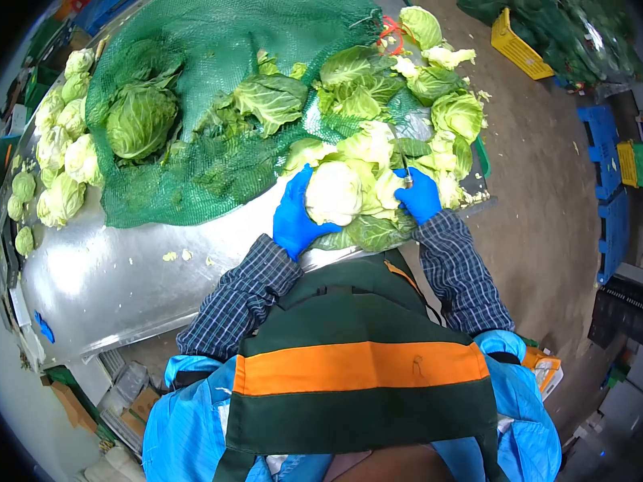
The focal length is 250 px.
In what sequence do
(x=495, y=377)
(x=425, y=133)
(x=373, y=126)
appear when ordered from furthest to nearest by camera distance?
(x=425, y=133)
(x=373, y=126)
(x=495, y=377)

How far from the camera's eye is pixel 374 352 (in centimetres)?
19.2

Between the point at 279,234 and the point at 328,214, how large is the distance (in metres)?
0.092

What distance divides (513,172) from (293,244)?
1.684 meters

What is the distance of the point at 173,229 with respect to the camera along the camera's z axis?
514 millimetres

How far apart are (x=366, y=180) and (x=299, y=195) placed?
13.6 cm

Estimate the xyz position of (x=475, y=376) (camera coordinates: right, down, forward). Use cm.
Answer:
(13.1, 11.7, 15.9)

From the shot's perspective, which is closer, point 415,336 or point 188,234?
point 415,336

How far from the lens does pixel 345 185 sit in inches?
15.76

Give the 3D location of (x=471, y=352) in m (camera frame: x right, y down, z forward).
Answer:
(0.139, 0.105, 0.184)

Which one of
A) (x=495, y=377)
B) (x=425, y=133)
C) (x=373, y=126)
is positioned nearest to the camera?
(x=495, y=377)

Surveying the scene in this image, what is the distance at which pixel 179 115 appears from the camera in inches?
17.82

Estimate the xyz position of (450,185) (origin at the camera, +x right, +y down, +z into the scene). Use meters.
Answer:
(0.261, -0.116, 0.448)

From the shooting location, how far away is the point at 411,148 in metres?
0.471

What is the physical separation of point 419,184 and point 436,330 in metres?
0.283

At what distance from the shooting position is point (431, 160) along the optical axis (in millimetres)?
467

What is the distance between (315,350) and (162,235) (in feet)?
1.661

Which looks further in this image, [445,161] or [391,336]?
[445,161]

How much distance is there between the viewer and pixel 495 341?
0.799ft

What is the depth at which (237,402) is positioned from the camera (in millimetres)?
167

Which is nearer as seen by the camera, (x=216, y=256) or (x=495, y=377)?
(x=495, y=377)

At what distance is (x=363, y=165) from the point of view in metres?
0.461

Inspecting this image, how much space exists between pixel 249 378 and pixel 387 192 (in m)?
0.393
